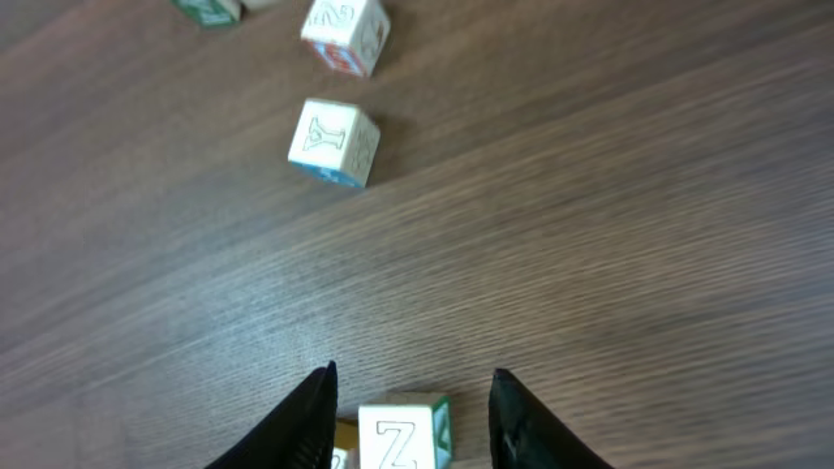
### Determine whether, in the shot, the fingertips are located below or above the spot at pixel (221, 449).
above

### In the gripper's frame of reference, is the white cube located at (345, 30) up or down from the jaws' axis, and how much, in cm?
up by 7.6

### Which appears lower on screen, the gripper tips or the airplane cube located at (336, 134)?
the gripper tips

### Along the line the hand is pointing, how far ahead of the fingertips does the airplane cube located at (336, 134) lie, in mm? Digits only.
121

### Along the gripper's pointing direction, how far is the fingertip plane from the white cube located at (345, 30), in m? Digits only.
0.152

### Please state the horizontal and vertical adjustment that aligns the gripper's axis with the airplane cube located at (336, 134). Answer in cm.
left by 3.5 and up by 3.2

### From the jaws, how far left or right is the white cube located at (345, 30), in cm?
left by 3.3

